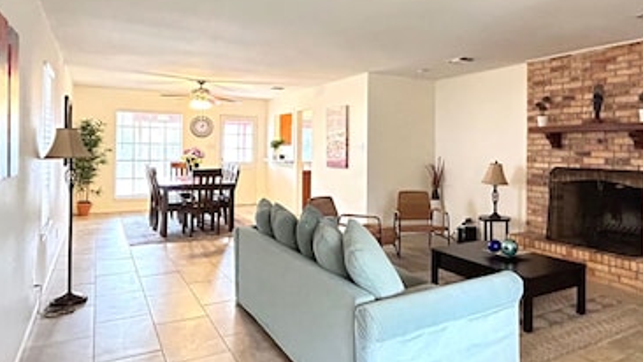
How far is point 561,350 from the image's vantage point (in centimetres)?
294

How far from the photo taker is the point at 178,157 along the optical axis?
10340mm

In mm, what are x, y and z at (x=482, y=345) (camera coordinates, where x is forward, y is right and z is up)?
(2311, 818, -825)

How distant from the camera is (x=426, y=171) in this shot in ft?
23.5

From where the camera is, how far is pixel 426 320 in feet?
7.04

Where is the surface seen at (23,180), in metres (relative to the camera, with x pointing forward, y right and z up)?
(3.29, -1.76, 0.02)

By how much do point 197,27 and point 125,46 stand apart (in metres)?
1.40

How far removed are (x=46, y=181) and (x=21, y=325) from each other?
1661 millimetres

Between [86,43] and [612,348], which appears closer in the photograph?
[612,348]

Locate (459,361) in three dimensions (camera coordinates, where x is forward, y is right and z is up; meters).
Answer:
(2.25, 0.68, -0.87)

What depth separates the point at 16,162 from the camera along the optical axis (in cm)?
291

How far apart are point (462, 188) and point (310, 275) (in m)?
4.55

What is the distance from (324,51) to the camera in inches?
207

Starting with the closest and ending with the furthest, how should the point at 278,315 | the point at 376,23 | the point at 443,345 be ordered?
the point at 443,345 < the point at 278,315 < the point at 376,23

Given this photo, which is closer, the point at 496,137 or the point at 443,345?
the point at 443,345

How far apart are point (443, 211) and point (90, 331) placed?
4706 millimetres

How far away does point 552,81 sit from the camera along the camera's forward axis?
5109 mm

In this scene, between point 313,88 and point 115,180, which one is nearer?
point 313,88

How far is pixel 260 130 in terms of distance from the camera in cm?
1082

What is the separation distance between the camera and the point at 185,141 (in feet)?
33.8

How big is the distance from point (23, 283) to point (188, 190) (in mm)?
4081

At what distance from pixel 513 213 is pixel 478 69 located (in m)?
2.01

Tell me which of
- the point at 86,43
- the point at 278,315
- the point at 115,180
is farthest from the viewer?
the point at 115,180
